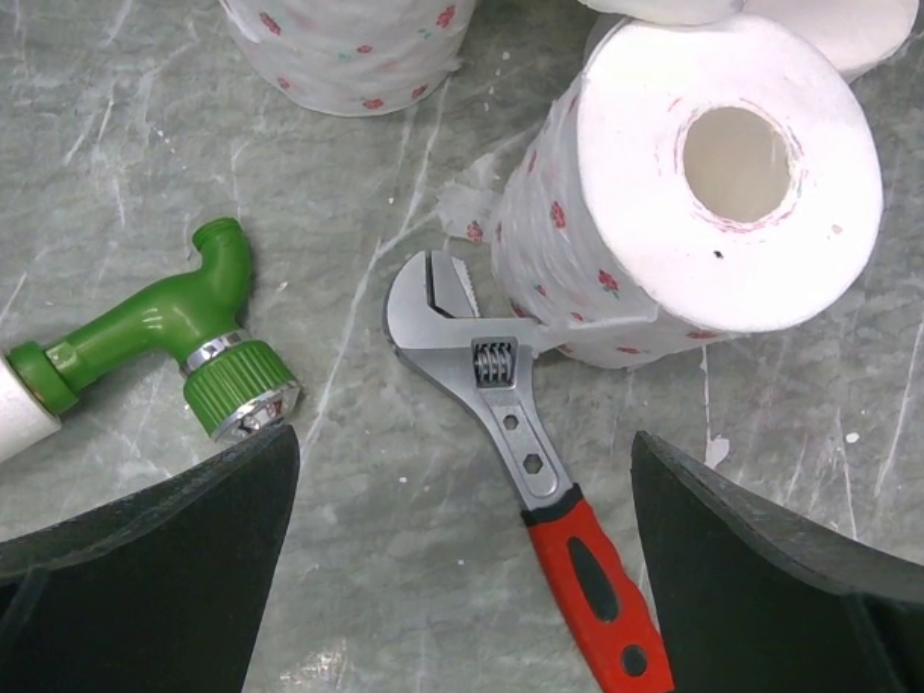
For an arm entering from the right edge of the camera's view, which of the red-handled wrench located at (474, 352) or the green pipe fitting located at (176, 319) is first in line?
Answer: The red-handled wrench
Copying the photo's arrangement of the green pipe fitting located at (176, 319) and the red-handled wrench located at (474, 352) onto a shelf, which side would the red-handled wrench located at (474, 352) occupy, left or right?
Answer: Right
